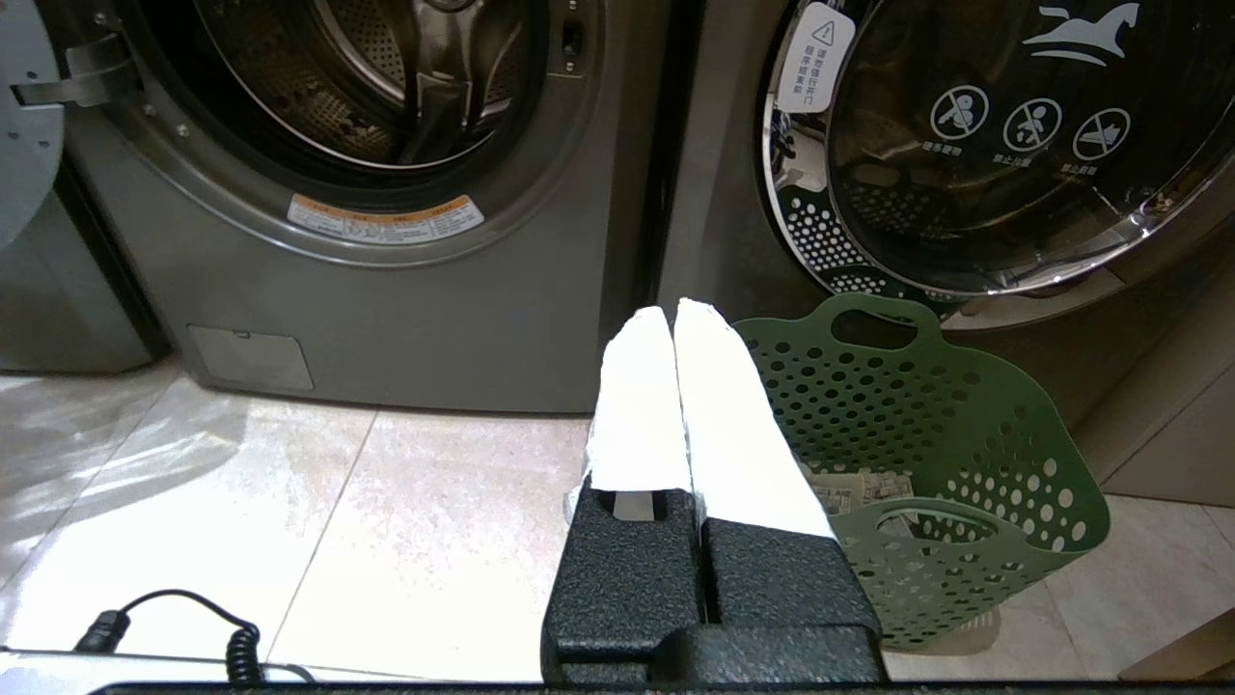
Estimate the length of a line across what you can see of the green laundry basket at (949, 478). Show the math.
Real span ~ 36.6 cm
Opposite edges: (859, 293), (1007, 597)
Apparent span = sqrt((1007 - 859)**2 + (597 - 293)**2) = 338 px
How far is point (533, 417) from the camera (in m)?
1.02
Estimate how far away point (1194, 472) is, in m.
0.98
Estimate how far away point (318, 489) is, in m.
0.89
